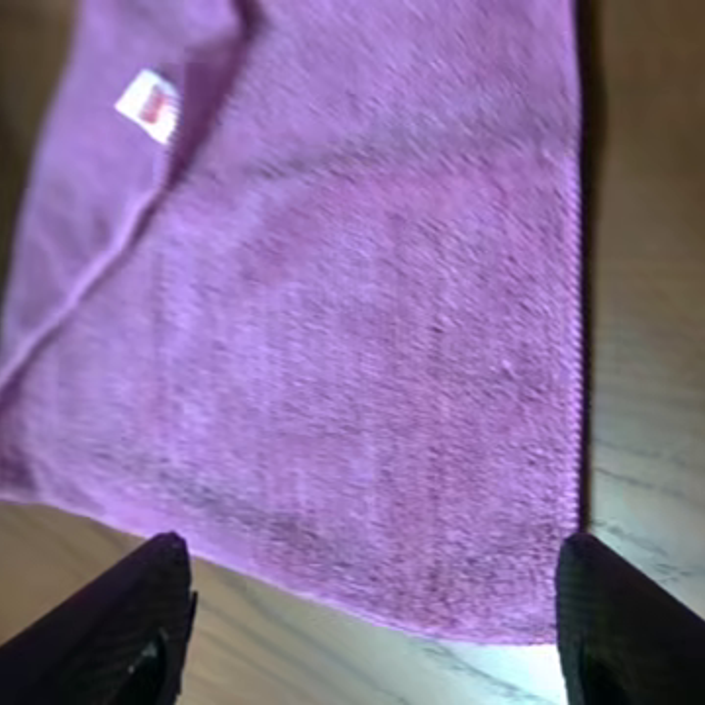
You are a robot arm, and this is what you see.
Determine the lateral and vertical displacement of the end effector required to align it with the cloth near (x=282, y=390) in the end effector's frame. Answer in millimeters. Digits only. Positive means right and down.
(-31, 39)
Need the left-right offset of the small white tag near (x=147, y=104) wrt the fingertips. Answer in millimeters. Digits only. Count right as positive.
-88
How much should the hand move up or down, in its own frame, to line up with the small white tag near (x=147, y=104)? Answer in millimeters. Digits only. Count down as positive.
-55
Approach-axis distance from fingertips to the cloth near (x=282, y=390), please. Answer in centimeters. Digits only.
13.4
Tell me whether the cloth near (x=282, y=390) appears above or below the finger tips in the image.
above
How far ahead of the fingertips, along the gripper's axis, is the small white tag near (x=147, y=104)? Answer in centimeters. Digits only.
19.7
